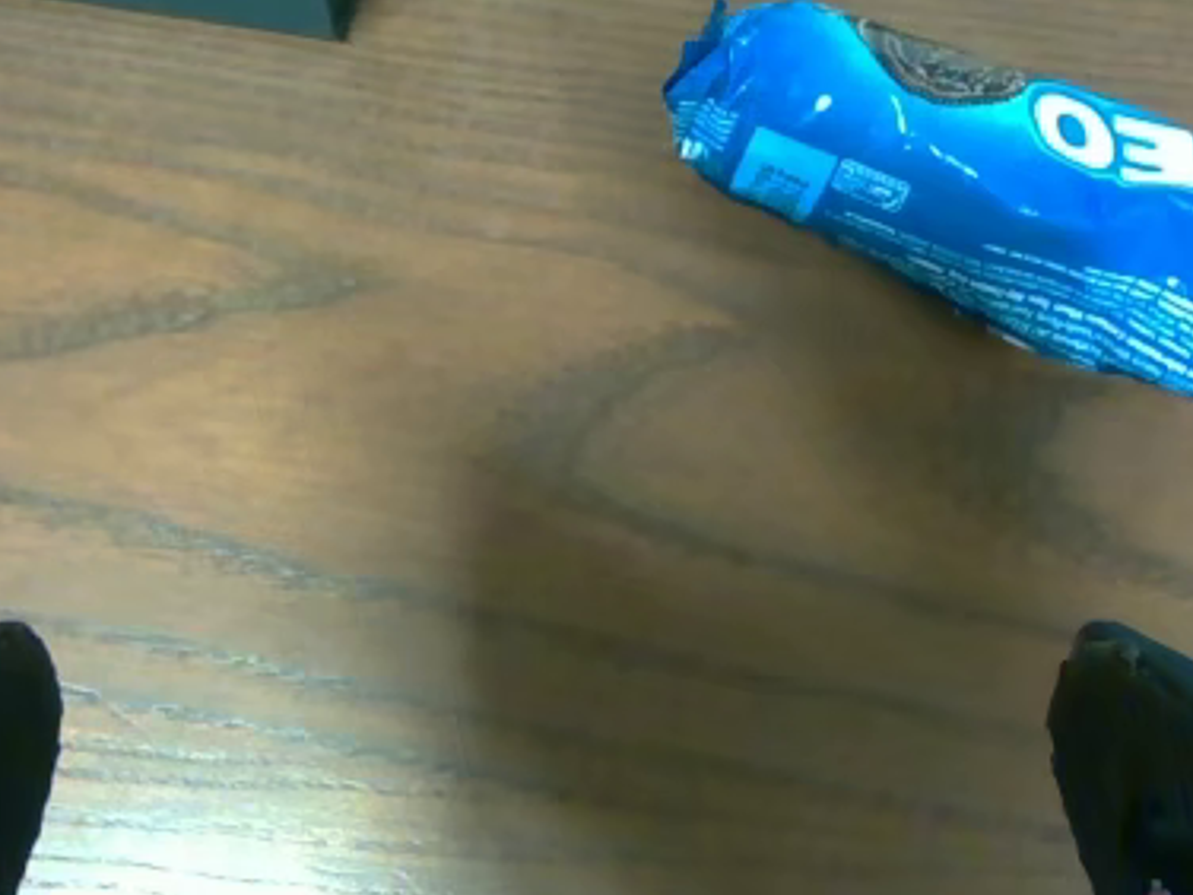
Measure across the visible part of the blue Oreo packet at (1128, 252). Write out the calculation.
Physical size ≈ 5.0 cm
Edge pixels: (1088, 367), (1175, 124)
Apparent size = sqrt((1175 - 1088)^2 + (367 - 124)^2) = 258 px
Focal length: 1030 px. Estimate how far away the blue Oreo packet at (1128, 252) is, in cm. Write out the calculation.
Depth = focal length * physical size / apparent size = 1030 * 5.0 / 258 = 20.0 cm
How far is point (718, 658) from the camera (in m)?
0.196
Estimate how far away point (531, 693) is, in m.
0.193
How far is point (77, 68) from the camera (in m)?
0.238
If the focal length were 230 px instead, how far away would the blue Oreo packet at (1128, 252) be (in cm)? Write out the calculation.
Depth = focal length * physical size / apparent size = 230 * 5.0 / 258 = 4.5 cm
